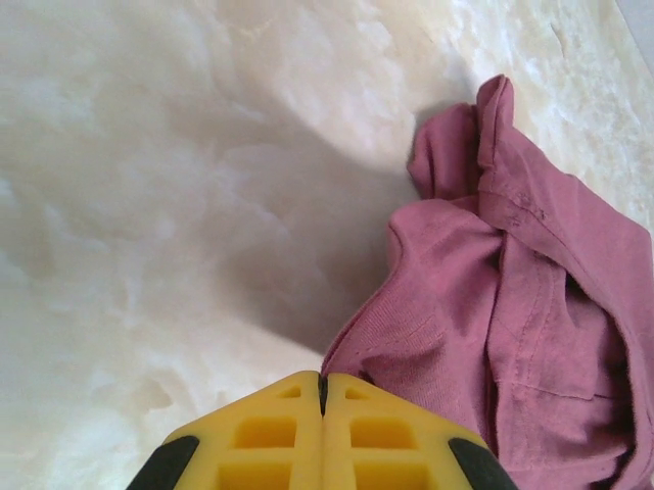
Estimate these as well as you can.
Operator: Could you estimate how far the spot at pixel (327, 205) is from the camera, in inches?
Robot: It's roughly 6.9 in from the lens.
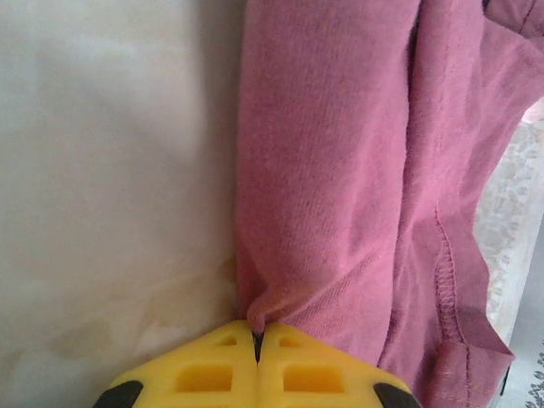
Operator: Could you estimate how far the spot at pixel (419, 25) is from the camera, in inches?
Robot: It's roughly 4.7 in from the lens.
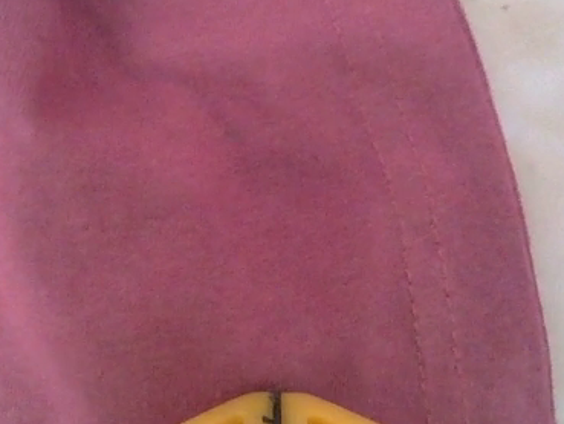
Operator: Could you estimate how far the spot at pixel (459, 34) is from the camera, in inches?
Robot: It's roughly 4.2 in from the lens.
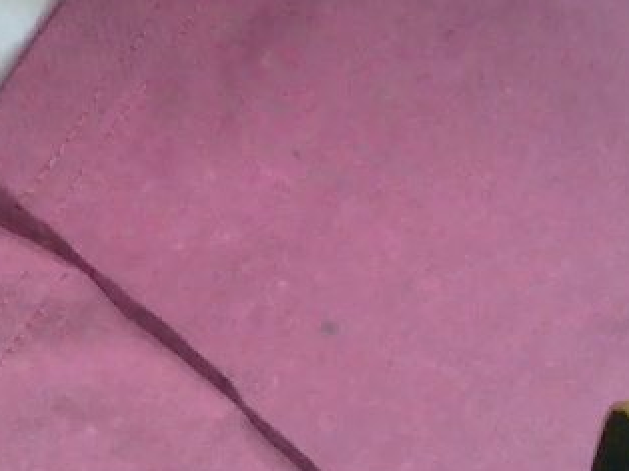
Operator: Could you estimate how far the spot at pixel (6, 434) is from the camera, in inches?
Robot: It's roughly 6.0 in from the lens.
